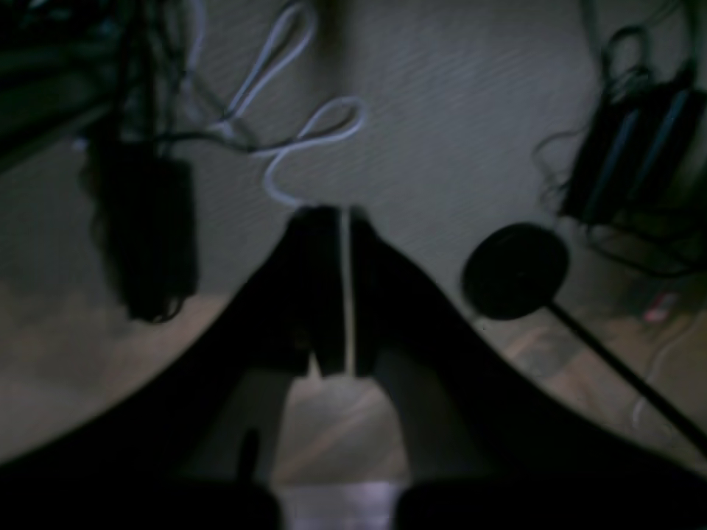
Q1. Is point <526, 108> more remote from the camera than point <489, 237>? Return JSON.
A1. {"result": false}

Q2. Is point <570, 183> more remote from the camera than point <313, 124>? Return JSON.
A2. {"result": true}

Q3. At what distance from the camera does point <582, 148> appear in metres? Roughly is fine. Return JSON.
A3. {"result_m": 0.69}

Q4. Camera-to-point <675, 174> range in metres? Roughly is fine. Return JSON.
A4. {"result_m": 0.77}

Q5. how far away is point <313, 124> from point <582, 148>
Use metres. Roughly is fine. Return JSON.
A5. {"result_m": 0.46}

